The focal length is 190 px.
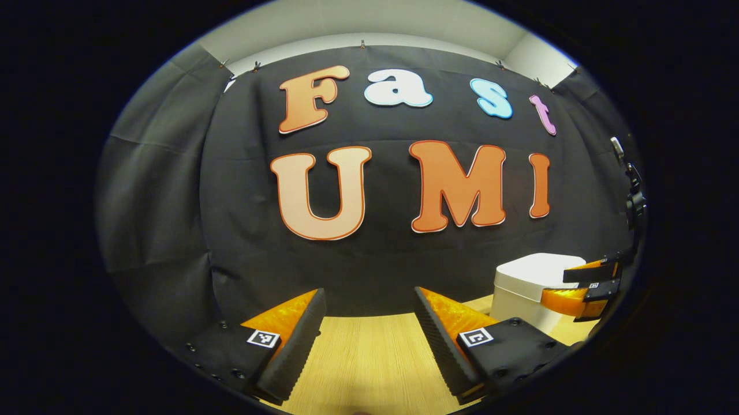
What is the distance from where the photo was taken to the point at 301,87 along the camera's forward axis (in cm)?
53.1

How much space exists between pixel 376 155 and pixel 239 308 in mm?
767

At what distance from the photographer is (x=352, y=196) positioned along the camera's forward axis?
560 millimetres

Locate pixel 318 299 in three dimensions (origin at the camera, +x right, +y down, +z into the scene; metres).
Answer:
(-0.038, 0.077, 0.123)

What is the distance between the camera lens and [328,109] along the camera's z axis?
1.760 feet

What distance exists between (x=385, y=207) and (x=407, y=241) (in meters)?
0.145

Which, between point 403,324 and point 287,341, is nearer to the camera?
point 287,341

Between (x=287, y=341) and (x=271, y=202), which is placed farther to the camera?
(x=271, y=202)

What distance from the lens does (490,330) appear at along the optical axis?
5.6 cm

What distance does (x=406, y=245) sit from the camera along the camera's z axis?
570mm

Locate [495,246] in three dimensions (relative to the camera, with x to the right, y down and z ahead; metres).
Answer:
(0.473, 0.151, 0.563)

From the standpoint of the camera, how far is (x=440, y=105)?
52.5cm

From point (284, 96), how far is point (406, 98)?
0.462 meters

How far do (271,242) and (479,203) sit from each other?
714 mm

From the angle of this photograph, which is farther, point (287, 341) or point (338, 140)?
point (338, 140)

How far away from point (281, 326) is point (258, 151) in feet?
2.167

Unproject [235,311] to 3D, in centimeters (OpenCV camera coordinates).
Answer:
(-47.5, 40.6, 43.0)

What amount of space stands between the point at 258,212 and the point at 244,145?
0.280 m

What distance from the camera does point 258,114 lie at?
0.531 m

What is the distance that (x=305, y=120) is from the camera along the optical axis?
0.534 metres

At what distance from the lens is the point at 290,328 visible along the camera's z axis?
0.245 ft
